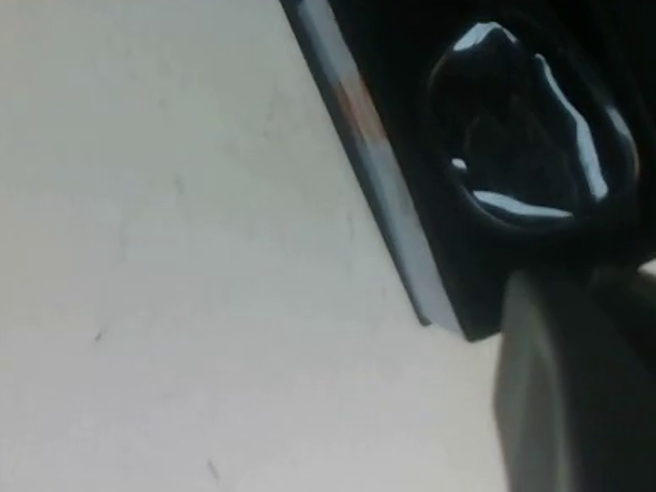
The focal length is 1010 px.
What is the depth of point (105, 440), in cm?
27.2
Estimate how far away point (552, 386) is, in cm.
9.8
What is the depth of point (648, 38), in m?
0.239
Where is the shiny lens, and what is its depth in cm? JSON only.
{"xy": [533, 132], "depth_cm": 24.5}
